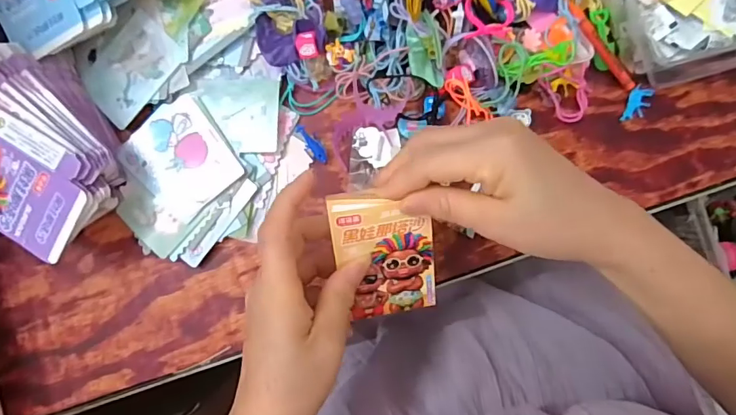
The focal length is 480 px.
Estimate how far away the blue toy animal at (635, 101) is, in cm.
40.1
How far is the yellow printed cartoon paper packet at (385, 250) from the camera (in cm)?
31.9
